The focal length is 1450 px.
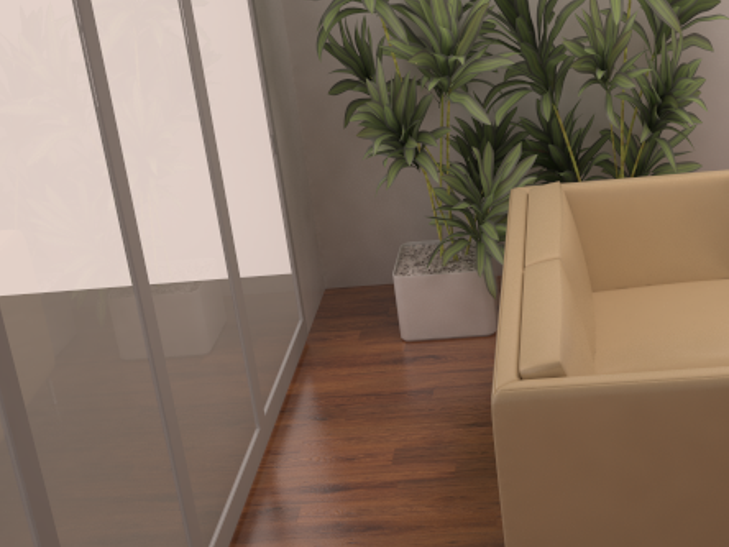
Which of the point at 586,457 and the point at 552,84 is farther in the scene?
the point at 552,84

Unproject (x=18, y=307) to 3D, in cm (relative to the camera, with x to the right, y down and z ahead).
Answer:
(-79, 8, 334)

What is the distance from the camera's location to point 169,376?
443 cm

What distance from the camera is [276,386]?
581 centimetres

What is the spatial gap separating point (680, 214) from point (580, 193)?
39 cm

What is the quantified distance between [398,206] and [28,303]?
11.9ft

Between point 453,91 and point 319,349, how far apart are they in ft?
4.39

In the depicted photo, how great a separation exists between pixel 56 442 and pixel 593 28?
3013 mm

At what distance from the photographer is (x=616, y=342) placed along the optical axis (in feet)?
16.8

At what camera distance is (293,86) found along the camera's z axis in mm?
6676

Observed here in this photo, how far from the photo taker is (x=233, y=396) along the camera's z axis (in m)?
5.16

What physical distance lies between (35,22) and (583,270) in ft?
7.48

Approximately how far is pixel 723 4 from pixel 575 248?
1871 mm

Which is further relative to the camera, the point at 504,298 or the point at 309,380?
the point at 309,380

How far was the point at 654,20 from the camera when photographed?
602cm

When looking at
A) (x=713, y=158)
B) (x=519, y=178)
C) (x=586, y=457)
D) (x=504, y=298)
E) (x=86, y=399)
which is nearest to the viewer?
(x=86, y=399)

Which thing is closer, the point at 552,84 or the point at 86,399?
the point at 86,399

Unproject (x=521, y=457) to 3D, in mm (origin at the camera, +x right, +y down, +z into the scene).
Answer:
(442, 519, 4056)

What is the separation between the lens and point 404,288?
6251mm

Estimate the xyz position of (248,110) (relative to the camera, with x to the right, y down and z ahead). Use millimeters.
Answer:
(-453, -636, 5740)

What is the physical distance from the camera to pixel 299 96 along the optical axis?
672cm

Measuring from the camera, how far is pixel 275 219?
6051mm

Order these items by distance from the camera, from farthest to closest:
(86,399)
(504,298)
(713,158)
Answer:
(713,158) → (504,298) → (86,399)
